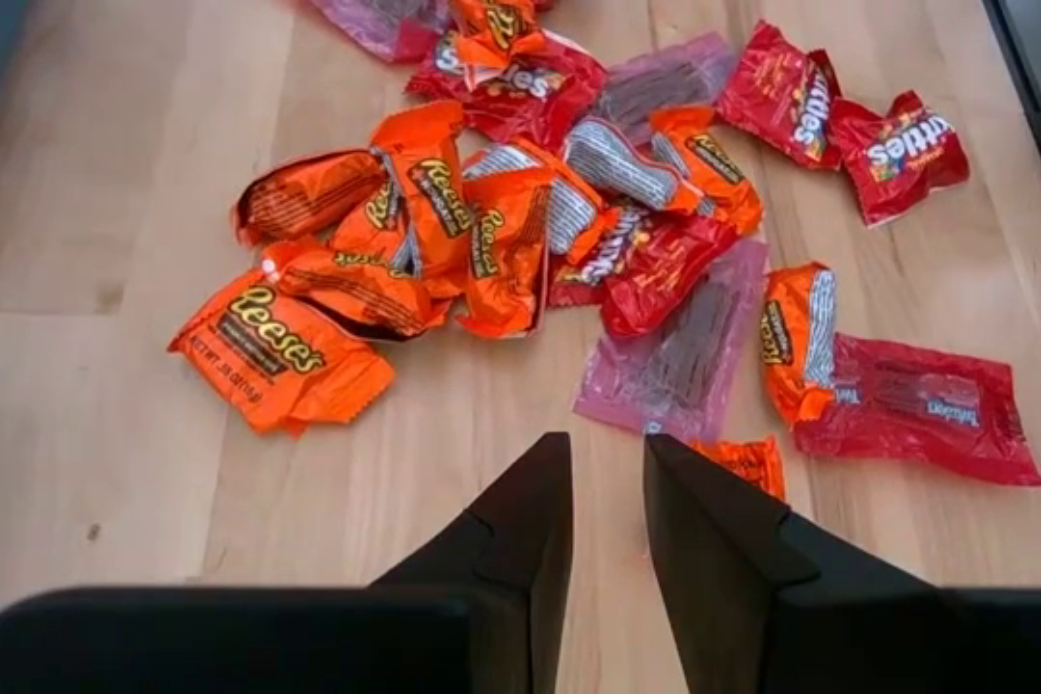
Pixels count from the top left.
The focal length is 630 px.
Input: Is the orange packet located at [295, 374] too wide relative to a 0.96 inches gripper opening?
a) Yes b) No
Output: a)
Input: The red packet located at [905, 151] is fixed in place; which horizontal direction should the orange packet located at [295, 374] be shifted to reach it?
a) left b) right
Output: b)
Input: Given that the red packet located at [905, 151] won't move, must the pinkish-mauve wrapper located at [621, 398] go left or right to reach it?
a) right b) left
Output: a)
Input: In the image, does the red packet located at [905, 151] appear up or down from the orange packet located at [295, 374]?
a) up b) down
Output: a)
